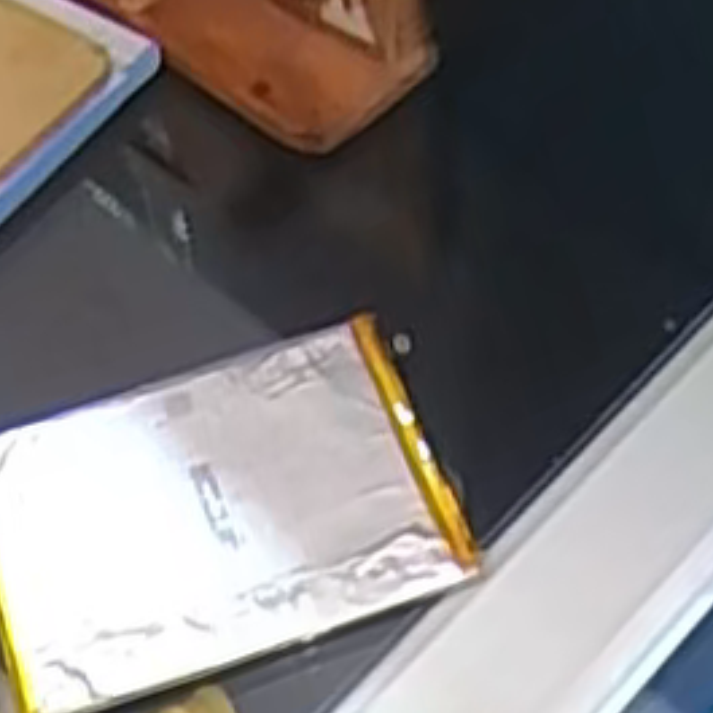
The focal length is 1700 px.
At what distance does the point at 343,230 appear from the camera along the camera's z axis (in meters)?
0.45

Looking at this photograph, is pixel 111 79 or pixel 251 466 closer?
pixel 251 466

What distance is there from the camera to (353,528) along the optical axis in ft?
1.06

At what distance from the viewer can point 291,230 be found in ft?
1.51

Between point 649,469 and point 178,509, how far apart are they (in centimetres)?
8.9

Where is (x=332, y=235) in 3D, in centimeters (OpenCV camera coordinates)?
(-0.7, -3.2, 45.4)

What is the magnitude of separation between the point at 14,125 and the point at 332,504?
0.381ft

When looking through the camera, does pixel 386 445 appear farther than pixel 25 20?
No

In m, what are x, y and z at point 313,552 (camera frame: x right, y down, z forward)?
(-0.008, 0.037, 0.322)

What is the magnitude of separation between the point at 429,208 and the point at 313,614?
0.14 meters

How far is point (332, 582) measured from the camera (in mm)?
315

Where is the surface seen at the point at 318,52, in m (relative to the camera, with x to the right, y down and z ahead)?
(-0.009, -0.071, 0.393)

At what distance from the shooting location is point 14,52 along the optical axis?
1.278 feet

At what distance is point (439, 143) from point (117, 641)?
6.21 inches

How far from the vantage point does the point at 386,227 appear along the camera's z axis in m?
0.44

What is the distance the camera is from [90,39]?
392 mm

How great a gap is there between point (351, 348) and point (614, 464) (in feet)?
0.19

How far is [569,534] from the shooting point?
31.8cm

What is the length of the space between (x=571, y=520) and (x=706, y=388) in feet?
0.13

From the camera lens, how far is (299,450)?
333mm
